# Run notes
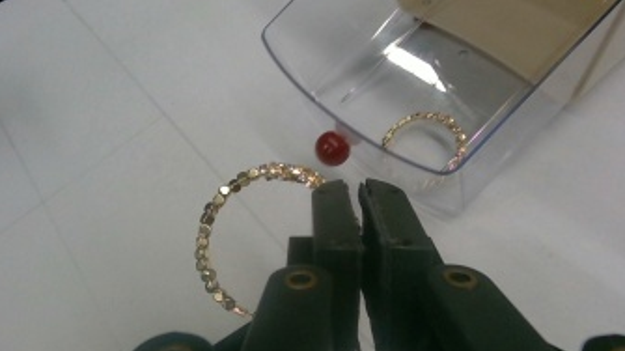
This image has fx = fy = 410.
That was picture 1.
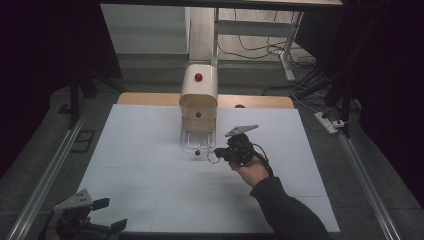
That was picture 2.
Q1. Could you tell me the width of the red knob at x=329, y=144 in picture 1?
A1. 1.6 centimetres.

